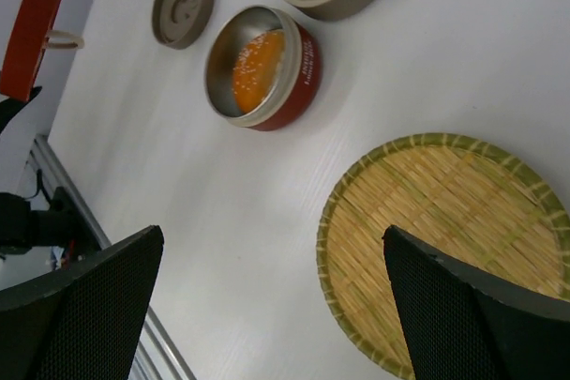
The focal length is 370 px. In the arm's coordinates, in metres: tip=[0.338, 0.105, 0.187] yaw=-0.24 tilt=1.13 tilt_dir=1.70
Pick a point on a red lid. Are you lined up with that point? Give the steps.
Red lid: at (39, 6)
Where the gripper would land if lowered vertically: (407, 232)
Gap right in the image ≈ -0.220 m
Gap up in the image ≈ 0.174 m
Image right, in the arm's axes = (cos(yaw), sin(yaw)) = (cos(-0.24), sin(-0.24)) = (0.971, -0.238)
Image up, in the arm's axes = (-sin(yaw), cos(yaw)) = (0.238, 0.971)
Move = gap right × image right + gap up × image up = -0.220 × (0.971, -0.238) + 0.174 × (0.238, 0.971) = (-0.172, 0.221) m
New position = tip + move = (0.338, 0.105) + (-0.172, 0.221) = (0.166, 0.326) m
Length of the move = √((-0.172)² + 0.221²) = 0.280 m
Lined up (within 0.02 m)? 0.280 ≥ 0.02, so no
